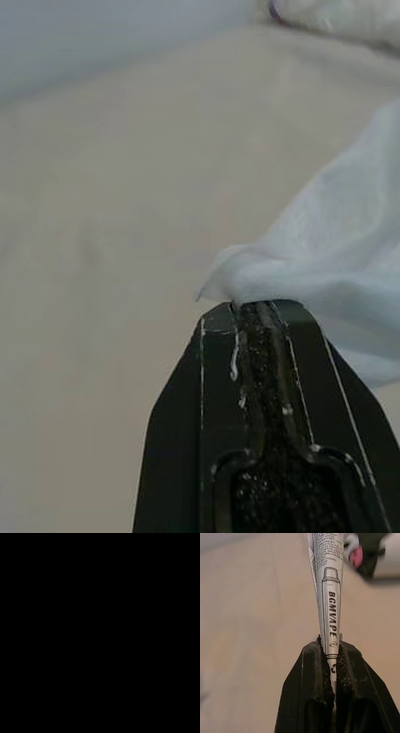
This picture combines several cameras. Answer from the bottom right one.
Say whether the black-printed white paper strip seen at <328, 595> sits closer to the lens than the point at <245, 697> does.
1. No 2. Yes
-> 2
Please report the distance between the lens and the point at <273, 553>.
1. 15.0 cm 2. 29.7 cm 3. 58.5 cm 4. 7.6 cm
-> 3
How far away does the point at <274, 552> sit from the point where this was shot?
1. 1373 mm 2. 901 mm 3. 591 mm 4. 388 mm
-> 3
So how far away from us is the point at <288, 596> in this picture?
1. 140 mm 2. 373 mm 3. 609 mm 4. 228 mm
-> 2
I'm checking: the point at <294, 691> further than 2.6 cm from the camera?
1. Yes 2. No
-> 1
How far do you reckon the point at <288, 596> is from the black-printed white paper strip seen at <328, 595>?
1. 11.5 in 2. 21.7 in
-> 1
